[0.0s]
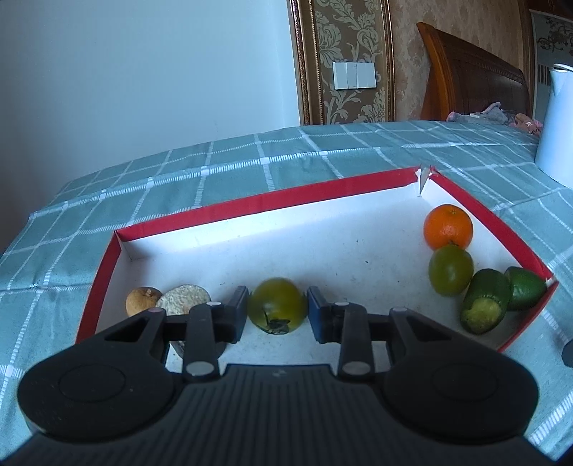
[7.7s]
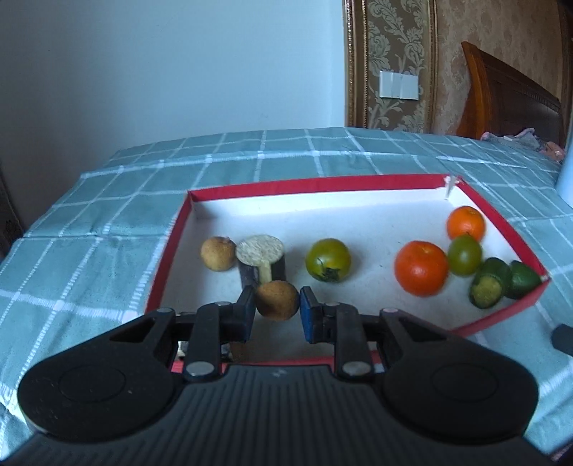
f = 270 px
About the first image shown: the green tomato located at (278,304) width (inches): 1.2
